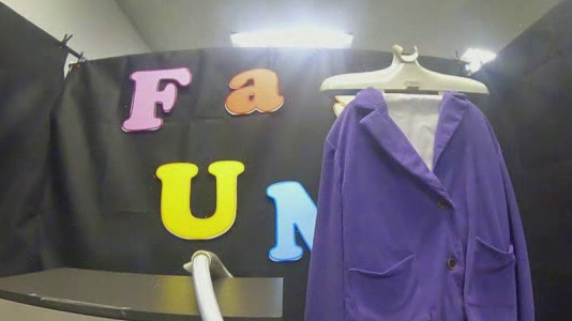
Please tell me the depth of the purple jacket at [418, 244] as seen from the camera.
About 0.580m
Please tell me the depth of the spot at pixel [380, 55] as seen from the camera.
About 1.532m
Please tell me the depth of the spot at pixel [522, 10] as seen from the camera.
About 2.310m
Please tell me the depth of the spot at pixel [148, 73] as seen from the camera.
About 1.370m
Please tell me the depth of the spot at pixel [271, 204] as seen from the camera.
About 1.213m
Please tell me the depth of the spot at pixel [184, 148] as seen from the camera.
About 1.284m
